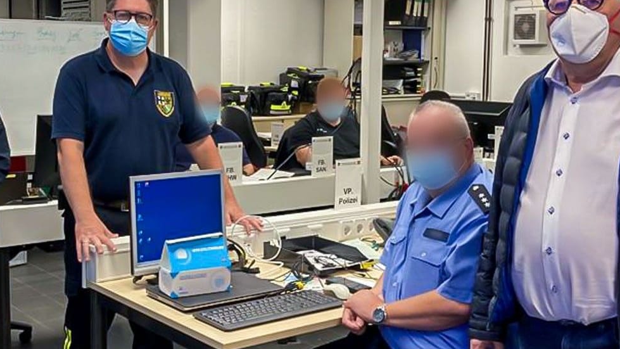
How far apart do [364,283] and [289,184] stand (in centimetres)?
173

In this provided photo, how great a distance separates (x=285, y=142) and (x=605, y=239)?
142 inches

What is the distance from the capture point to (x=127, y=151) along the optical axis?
112 inches

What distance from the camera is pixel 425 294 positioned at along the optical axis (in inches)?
89.5

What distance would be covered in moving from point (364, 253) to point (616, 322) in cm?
139

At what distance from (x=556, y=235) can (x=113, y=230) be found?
62.5 inches

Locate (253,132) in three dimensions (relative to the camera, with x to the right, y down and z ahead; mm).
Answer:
(-397, -295, 5942)

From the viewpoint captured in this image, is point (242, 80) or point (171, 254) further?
point (242, 80)

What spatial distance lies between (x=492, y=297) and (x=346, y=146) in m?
3.21

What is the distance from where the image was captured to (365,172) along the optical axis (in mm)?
5115

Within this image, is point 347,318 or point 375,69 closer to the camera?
point 347,318

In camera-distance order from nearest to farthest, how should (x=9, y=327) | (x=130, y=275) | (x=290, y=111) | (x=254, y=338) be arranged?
(x=254, y=338) < (x=130, y=275) < (x=9, y=327) < (x=290, y=111)

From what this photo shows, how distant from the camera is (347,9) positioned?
8652 mm

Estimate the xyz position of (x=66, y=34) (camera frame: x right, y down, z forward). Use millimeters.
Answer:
(-1861, -1068, 6490)

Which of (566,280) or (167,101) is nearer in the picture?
(566,280)

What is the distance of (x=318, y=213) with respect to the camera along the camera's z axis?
10.8 ft

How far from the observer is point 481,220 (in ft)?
7.44

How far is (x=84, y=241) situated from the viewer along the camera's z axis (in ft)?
8.58

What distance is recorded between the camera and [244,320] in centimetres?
231

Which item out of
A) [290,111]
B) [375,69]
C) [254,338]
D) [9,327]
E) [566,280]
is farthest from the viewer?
[290,111]

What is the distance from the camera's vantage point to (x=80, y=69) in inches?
111

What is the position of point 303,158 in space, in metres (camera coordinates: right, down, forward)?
(-0.04, -0.09, 5.06)

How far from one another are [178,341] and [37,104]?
175 inches
